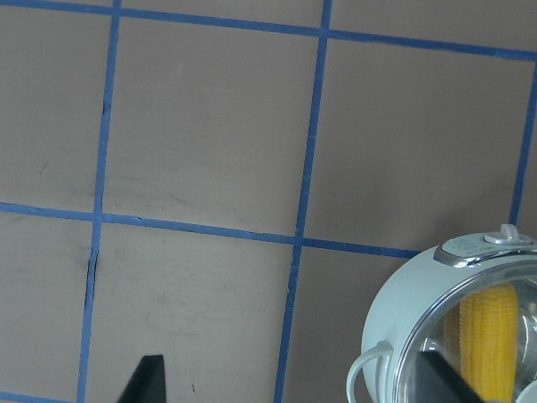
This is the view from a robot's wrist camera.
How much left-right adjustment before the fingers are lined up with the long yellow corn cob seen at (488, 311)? right 20.8 centimeters
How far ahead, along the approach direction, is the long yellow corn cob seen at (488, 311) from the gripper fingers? 22.1 centimeters
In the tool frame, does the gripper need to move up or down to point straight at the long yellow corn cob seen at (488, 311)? down
